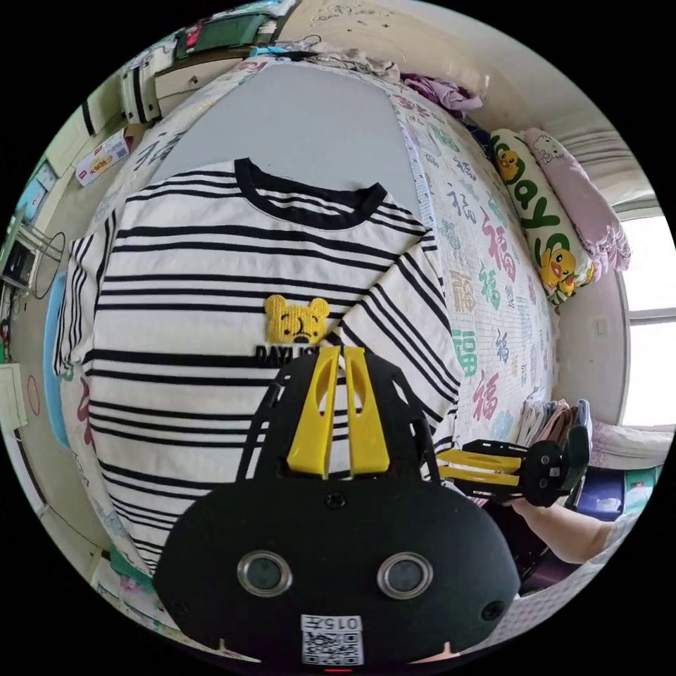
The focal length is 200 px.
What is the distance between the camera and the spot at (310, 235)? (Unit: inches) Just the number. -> 7.4
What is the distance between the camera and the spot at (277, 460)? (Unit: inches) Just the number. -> 2.4
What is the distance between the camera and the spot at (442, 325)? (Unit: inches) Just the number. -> 9.8
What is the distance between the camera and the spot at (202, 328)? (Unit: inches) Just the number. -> 6.0
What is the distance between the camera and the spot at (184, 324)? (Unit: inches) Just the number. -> 5.8
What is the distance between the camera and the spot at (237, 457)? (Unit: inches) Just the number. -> 6.2
